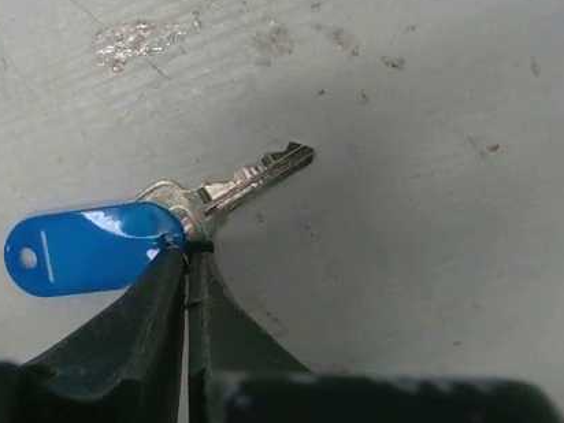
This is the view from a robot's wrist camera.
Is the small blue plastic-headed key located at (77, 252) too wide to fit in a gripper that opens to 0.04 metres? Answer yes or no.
no
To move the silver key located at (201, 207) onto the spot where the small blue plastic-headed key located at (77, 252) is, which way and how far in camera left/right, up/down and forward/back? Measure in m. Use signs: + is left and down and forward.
[+0.033, +0.012, +0.002]
